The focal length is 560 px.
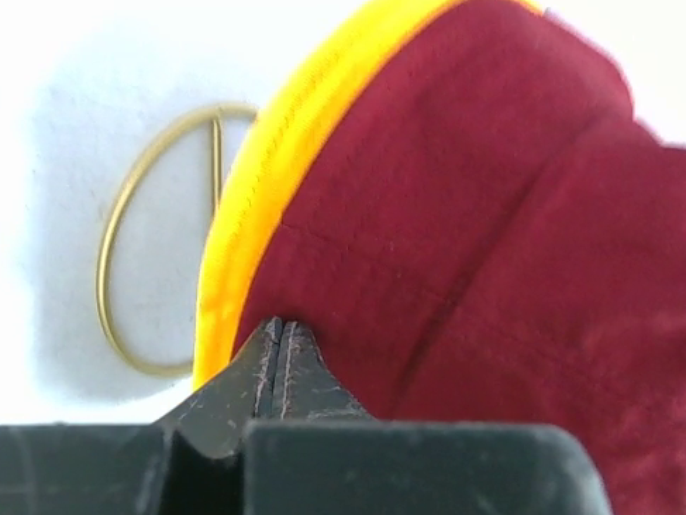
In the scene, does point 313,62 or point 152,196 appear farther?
point 152,196

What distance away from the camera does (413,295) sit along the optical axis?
132 millimetres

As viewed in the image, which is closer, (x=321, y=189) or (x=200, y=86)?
(x=321, y=189)

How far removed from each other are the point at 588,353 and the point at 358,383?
5.2cm

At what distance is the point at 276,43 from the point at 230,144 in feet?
0.187

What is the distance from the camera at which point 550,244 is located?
133mm

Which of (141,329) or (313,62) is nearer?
(313,62)

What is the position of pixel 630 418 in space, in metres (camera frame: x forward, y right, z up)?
(0.121, 0.061, -0.034)

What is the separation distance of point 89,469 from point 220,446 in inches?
1.46

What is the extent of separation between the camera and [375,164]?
0.137 m

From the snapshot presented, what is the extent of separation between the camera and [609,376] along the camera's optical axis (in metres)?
0.122

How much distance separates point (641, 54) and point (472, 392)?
2.395 feet

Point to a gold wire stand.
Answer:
[103, 260]

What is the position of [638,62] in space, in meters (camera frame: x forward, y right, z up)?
(0.713, 0.366, 0.241)

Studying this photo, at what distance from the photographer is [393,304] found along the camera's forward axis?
132 millimetres

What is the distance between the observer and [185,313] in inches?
11.09

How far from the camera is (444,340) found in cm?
13.0

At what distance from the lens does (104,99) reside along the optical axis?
0.201 m
